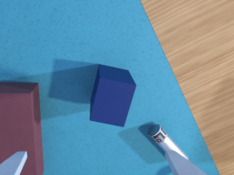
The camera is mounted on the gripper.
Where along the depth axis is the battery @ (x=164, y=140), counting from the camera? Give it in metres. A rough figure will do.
0.22m.
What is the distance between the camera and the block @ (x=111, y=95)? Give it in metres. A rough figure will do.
0.16m.
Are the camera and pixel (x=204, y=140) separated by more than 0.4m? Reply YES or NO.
NO.
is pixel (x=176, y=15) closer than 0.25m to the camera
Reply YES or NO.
YES.
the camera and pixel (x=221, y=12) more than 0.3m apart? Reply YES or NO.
NO.
